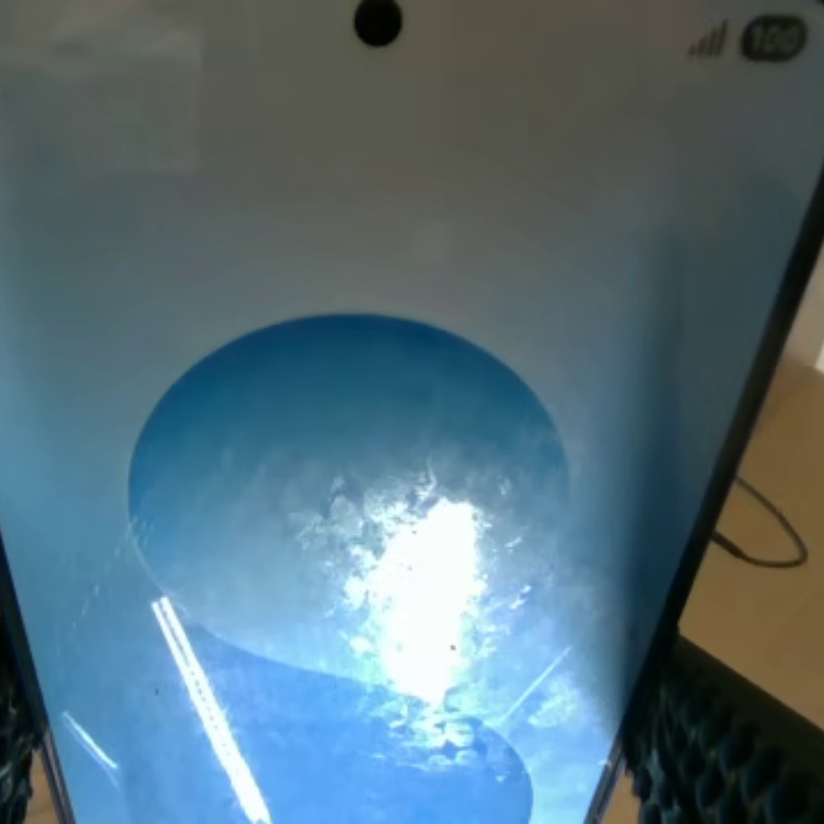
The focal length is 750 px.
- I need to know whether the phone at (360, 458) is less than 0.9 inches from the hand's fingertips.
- No
